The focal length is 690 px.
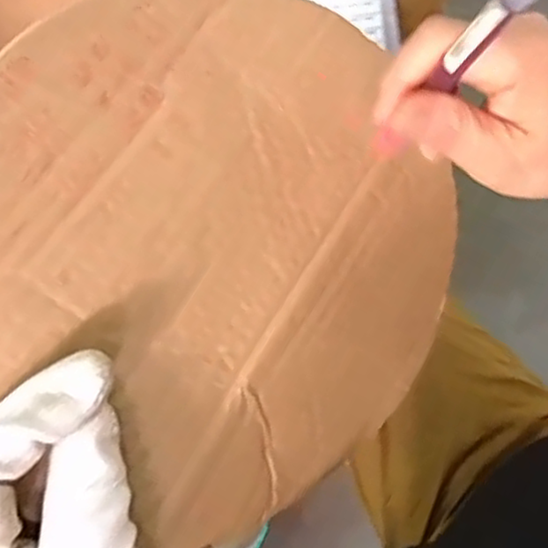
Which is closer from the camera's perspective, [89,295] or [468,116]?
[468,116]

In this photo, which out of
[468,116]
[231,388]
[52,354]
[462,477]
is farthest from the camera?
[462,477]

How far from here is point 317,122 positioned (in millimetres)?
323

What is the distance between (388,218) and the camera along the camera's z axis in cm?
33.9

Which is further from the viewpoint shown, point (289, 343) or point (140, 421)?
point (289, 343)

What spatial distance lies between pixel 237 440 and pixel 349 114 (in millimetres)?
155

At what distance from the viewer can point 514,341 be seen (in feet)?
3.143

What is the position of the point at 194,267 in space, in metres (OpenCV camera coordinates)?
(-0.030, -0.004, 0.296)

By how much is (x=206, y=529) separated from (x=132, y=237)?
0.124 m

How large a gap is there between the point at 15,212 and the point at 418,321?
199 mm

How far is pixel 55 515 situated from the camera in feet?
0.834

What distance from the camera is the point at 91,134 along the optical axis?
10.99 inches

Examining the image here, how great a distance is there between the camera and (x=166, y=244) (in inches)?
11.45

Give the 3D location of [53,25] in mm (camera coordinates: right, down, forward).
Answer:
(-81, -94, 273)

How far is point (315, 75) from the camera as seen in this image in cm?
32.3

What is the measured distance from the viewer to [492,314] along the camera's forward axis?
96.3 centimetres

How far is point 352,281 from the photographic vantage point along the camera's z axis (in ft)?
1.101

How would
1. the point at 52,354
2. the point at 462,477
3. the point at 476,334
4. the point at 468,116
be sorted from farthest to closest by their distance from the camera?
the point at 476,334 > the point at 462,477 > the point at 52,354 > the point at 468,116

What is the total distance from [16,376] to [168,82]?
0.407ft

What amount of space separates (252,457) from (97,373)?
9.1 cm

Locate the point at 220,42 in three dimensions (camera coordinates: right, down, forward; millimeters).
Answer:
(-23, -102, 306)
